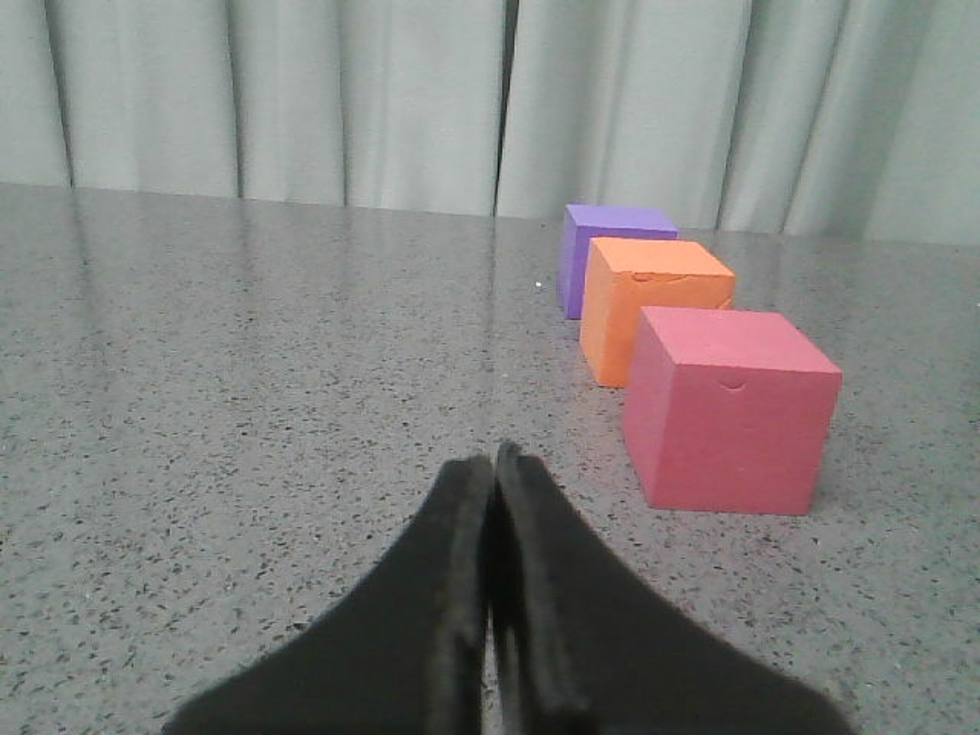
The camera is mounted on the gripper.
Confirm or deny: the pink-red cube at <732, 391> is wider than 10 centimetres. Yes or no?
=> No.
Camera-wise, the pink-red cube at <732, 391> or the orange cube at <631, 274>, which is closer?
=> The pink-red cube.
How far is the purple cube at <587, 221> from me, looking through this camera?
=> 17.8 inches.
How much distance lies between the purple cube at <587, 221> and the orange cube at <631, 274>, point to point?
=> 4.1 inches.
